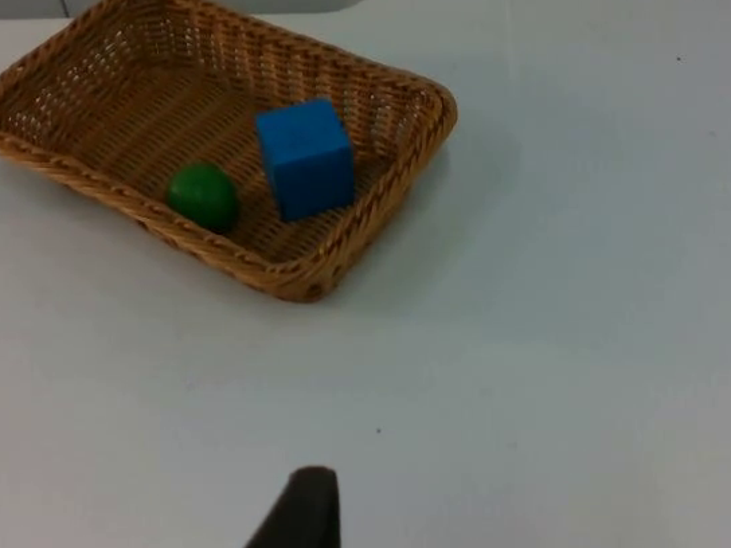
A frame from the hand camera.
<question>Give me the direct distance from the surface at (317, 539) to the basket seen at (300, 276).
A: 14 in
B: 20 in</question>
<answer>A</answer>
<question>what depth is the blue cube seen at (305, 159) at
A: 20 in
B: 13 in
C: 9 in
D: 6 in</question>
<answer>A</answer>
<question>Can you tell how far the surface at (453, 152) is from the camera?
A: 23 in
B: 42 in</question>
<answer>A</answer>
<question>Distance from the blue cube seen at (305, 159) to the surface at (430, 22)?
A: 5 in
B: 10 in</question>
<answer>B</answer>
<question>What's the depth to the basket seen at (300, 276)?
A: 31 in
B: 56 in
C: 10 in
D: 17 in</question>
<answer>D</answer>
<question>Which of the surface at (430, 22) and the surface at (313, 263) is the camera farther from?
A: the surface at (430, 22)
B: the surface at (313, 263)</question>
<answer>A</answer>
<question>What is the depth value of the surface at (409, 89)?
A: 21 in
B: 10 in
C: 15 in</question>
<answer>A</answer>
